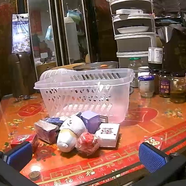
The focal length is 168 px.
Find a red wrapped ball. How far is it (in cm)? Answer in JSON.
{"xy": [88, 143], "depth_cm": 31.9}
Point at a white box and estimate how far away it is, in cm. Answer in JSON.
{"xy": [108, 132], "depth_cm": 35.7}
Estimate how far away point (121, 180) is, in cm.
27.6
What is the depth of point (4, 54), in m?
1.234
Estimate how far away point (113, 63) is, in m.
1.069
